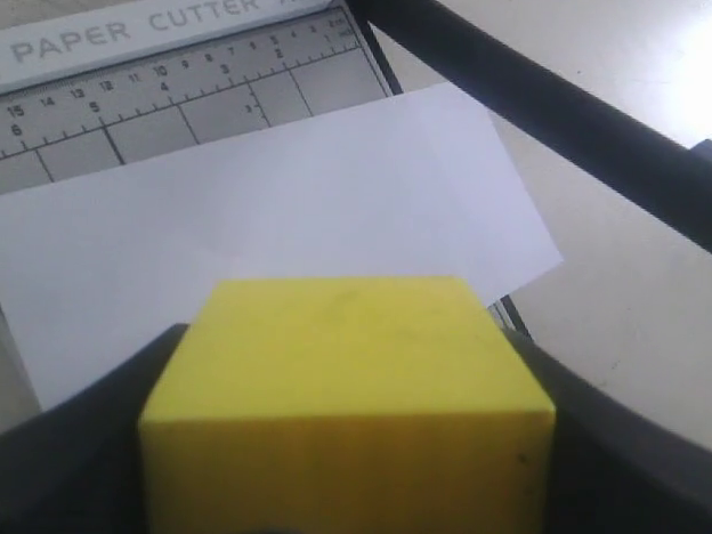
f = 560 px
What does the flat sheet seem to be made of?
It seems to be made of paper.
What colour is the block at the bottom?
Bright yellow.
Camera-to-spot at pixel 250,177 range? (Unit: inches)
8.4 inches
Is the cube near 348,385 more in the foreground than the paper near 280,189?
yes
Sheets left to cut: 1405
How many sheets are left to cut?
There are 1405 sheets left to cut.
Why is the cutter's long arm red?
It isn't red; it's black.
